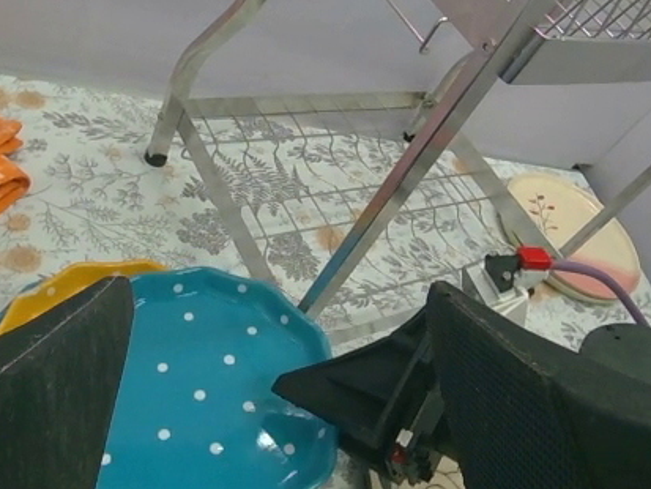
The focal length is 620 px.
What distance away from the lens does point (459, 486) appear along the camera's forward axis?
0.558 meters

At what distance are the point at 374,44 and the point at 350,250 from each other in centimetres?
43.4

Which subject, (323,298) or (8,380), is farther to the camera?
(323,298)

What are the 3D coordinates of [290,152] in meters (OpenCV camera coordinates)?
(-0.043, -0.112, 0.744)

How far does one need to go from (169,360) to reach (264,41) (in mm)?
436

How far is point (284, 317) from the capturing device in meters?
0.442

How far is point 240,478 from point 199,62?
13.74 inches

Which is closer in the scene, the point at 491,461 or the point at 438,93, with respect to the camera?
the point at 491,461

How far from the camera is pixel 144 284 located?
42.9 centimetres

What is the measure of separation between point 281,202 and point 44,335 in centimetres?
58.8

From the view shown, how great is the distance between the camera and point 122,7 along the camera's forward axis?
2.067 ft

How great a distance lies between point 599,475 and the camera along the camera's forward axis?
0.230ft

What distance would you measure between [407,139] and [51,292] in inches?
22.32

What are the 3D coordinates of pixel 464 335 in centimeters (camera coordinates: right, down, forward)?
(2.6, 1.7, 11.9)

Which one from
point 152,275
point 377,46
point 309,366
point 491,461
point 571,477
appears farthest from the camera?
point 377,46

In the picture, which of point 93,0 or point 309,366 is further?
point 93,0

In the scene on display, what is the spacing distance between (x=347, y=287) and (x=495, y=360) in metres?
0.551

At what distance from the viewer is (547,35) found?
30.0cm

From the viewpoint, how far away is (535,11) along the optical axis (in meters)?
0.283

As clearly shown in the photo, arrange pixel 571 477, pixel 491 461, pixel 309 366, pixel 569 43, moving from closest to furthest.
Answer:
pixel 571 477
pixel 491 461
pixel 569 43
pixel 309 366

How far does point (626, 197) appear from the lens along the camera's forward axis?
2.124ft

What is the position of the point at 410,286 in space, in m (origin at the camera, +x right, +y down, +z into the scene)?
(0.093, 0.045, 0.694)

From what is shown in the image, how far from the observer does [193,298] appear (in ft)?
1.463
